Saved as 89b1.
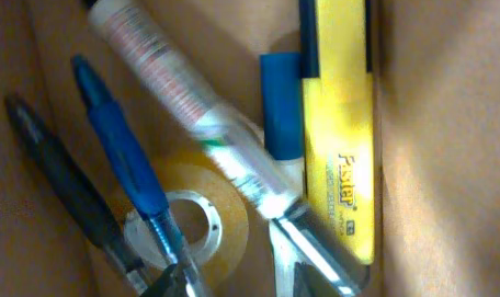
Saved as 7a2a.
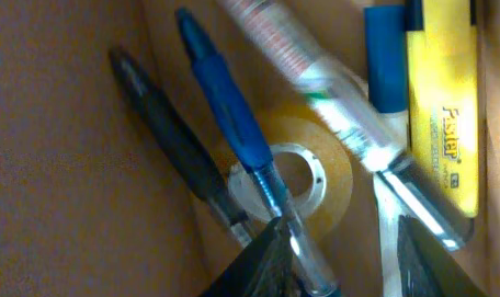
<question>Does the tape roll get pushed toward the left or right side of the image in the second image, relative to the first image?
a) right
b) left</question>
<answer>a) right</answer>
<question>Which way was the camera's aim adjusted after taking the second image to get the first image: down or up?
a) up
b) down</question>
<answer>a) up</answer>
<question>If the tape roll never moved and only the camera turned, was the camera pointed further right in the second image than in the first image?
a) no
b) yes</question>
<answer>a) no</answer>
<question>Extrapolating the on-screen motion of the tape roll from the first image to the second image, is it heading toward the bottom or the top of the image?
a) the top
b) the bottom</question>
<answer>a) the top</answer>
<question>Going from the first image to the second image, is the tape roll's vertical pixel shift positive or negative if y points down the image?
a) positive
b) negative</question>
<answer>b) negative</answer>
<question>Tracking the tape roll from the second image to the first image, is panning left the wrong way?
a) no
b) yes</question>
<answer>a) no</answer>
